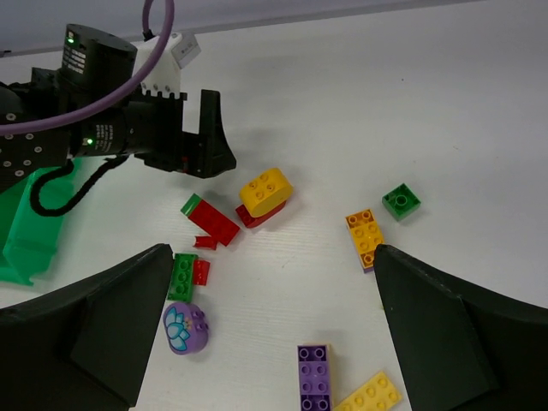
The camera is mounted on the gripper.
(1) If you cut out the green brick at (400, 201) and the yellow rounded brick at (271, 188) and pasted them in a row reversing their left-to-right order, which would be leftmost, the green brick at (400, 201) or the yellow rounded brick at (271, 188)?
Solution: The green brick
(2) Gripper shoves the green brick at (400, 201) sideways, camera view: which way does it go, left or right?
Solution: Right
